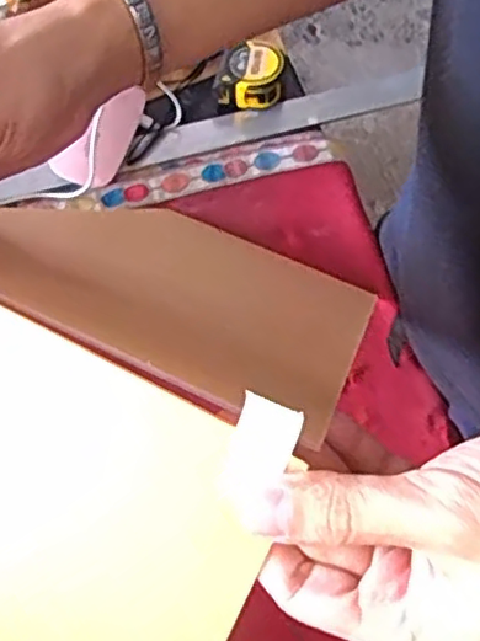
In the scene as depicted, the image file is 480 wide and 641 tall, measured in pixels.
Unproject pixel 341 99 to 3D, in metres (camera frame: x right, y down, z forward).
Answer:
(0.101, -0.221, 0.743)

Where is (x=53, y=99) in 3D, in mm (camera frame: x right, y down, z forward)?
(-74, -88, 290)

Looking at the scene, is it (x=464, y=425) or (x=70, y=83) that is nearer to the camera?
(x=70, y=83)

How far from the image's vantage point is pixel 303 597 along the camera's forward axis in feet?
0.811

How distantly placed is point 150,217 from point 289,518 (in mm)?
442

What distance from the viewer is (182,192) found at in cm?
68.1

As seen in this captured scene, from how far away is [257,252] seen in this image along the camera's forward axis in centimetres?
65.8

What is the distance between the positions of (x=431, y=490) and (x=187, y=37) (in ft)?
0.713

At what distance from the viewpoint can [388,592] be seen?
0.786ft

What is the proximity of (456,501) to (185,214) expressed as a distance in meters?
0.489

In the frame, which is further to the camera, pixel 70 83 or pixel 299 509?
pixel 70 83

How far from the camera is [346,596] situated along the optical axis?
243 millimetres

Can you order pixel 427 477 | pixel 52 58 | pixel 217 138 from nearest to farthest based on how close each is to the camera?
pixel 427 477
pixel 52 58
pixel 217 138

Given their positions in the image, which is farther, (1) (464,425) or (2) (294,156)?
(2) (294,156)

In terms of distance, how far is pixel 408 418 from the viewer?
0.599 meters

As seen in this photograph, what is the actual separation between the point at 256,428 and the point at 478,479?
64 millimetres

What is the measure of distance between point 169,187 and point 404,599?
1.650 feet

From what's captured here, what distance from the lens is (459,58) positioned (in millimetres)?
323

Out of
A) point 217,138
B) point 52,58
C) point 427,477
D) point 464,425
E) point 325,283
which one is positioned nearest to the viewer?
point 427,477

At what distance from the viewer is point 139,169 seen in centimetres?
69.1

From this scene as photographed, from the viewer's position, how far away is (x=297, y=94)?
74.3 centimetres

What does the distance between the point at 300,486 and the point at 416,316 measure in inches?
11.83

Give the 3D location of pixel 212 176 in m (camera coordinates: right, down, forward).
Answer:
(-0.026, -0.133, 0.685)
